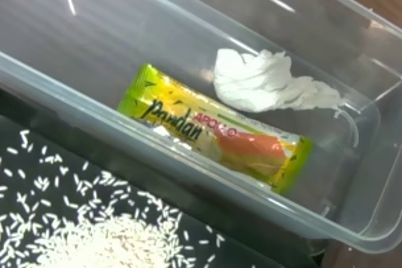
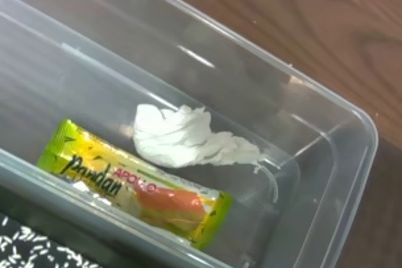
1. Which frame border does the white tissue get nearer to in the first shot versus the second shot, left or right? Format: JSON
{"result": "right"}
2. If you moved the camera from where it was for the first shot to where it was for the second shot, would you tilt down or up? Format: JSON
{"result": "up"}
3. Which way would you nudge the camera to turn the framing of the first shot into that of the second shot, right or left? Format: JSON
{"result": "right"}
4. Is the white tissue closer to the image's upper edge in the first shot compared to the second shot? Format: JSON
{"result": "yes"}
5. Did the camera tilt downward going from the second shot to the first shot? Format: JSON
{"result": "yes"}
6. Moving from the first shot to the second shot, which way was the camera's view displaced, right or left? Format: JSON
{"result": "right"}
